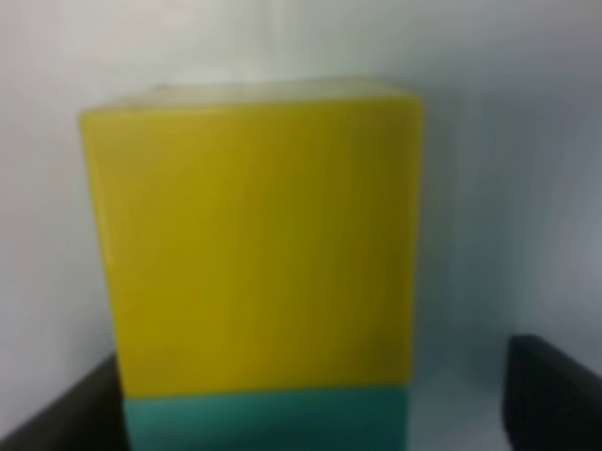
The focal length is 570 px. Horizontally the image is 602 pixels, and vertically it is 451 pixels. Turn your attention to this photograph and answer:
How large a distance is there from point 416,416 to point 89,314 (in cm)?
8.4

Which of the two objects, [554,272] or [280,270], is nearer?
[280,270]

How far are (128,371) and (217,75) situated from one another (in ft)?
0.202

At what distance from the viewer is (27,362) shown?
14.0 cm

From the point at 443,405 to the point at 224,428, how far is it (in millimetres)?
70

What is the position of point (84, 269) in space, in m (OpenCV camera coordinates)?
(-0.050, 0.010, 0.133)

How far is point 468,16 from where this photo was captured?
0.382ft

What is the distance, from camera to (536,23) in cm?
11.6

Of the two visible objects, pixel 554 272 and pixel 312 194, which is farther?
pixel 554 272

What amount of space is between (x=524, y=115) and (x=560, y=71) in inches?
0.42

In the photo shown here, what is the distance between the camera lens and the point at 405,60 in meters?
0.119

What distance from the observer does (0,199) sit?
0.127m

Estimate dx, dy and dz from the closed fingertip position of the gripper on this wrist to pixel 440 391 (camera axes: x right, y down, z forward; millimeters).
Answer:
(32, 11, 24)

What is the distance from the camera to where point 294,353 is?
0.297ft

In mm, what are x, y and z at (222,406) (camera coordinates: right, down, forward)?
(-13, 29, 94)

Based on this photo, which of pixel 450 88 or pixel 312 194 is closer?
pixel 312 194

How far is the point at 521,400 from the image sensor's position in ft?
0.362

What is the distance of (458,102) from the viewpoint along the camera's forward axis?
0.402ft

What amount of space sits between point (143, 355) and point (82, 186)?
0.177ft

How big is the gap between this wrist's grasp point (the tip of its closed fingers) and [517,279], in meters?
0.054

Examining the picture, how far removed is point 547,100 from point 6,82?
0.112 m

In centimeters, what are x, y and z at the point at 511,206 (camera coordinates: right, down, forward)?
(4.8, -0.5, 13.2)

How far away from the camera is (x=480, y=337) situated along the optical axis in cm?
14.0

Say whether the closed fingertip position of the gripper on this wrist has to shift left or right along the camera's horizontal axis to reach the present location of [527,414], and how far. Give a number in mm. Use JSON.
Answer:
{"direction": "right", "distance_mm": 39}
